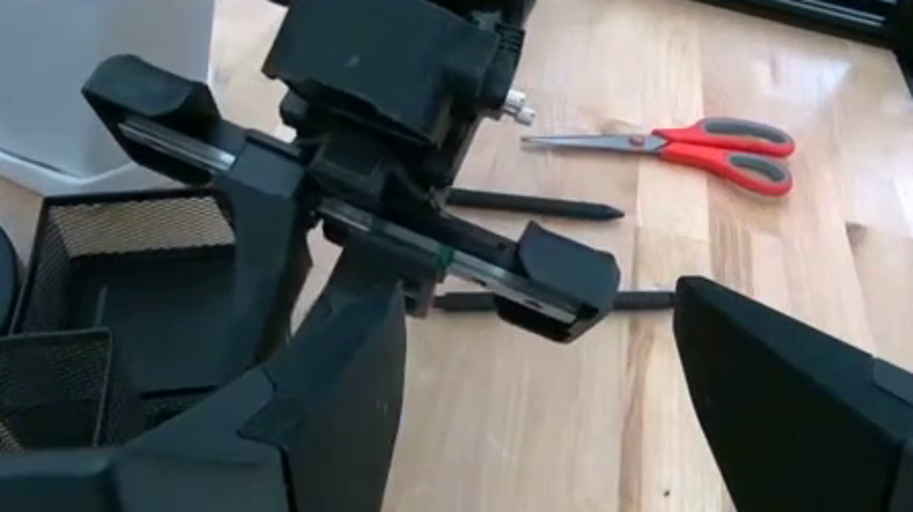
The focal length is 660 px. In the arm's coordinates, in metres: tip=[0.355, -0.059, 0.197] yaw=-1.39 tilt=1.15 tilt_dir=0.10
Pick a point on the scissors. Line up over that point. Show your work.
Scissors: at (740, 147)
Going straight down, the gripper lands: below the picture
Error right in the picture ≈ 0.208 m
Error up in the picture ≈ 0.280 m
Picture right, in the arm's axes = (cos(yaw), sin(yaw)) = (cos(-1.39), sin(-1.39)) = (0.180, -0.984)
Picture up, in the arm's axes = (-sin(yaw), cos(yaw)) = (0.984, 0.180)
Move = error right · picture right + error up · picture up = 0.208 · (0.180, -0.984) + 0.280 · (0.984, 0.180) = (0.313, -0.154) m
Goal = tip + move = (0.355, -0.059) + (0.313, -0.154) = (0.668, -0.213) m
Length of the move = √(0.313² + (-0.154)²) = 0.349 m
Lined up before moving (within 0.02 m)? 0.349 ≥ 0.02, so no
